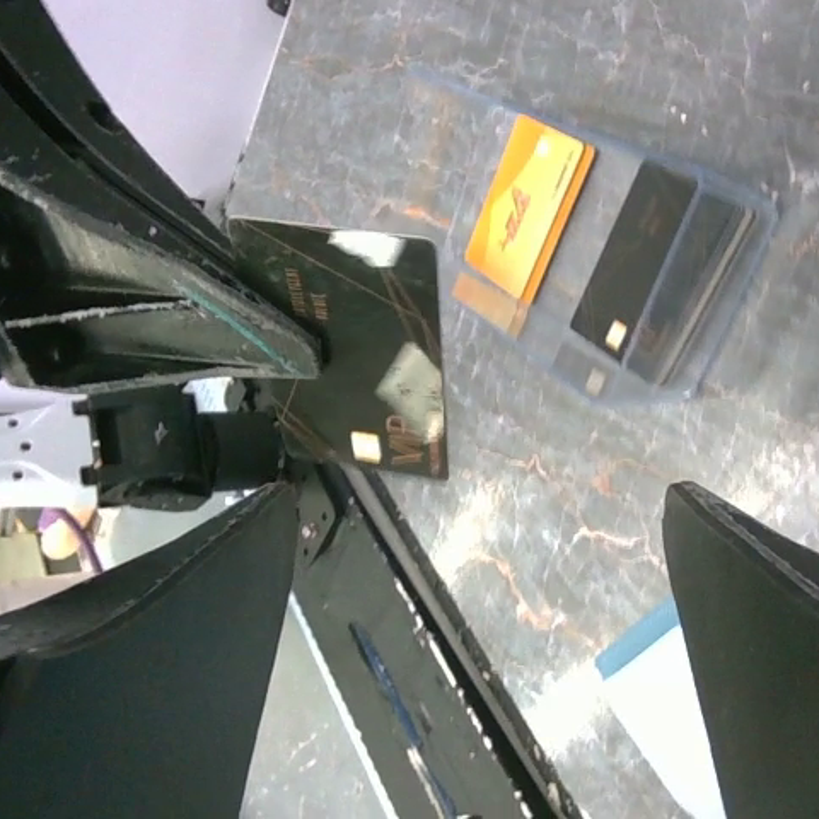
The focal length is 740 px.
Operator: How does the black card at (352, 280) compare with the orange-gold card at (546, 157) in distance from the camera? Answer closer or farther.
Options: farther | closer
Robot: closer
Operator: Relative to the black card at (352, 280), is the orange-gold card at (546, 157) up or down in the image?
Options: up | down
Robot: up
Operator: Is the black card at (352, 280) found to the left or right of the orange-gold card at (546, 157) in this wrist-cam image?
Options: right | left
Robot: left
